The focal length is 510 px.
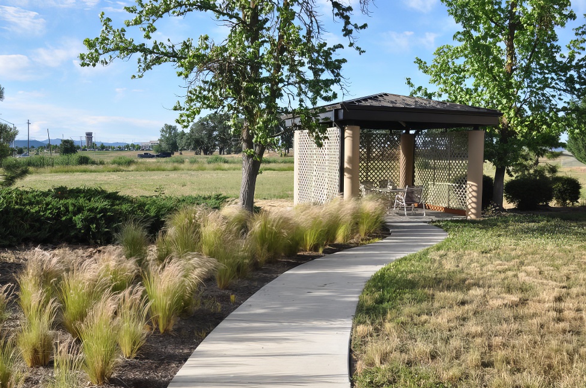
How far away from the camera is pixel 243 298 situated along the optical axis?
244 inches

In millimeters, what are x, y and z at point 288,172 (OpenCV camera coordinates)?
(-418, -1825, 44220)

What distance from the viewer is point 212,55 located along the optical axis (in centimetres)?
1018

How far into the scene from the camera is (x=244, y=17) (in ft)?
39.1

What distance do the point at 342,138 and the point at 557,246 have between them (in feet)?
18.7

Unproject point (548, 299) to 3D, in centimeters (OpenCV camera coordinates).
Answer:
(313, 129, 623)

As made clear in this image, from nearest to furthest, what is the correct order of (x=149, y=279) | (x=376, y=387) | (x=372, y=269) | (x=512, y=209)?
(x=376, y=387), (x=149, y=279), (x=372, y=269), (x=512, y=209)

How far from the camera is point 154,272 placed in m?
5.48

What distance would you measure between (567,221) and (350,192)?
6.34 m

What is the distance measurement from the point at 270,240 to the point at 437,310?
326 centimetres

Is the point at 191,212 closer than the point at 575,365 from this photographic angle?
No

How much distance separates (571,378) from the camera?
13.2 feet

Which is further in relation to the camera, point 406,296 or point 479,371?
point 406,296

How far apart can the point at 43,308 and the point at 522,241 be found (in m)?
8.99

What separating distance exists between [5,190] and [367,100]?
8876mm

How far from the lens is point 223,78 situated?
1058 cm

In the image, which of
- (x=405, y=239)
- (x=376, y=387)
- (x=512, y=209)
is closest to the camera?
(x=376, y=387)

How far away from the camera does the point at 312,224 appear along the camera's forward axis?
9.21m

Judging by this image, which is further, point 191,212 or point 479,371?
point 191,212

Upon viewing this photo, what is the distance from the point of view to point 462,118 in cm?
1368

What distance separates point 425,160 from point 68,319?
1394cm

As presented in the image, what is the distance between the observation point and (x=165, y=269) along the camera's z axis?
17.4 feet

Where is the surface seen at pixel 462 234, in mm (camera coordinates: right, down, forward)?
(3710, 895, 11146)
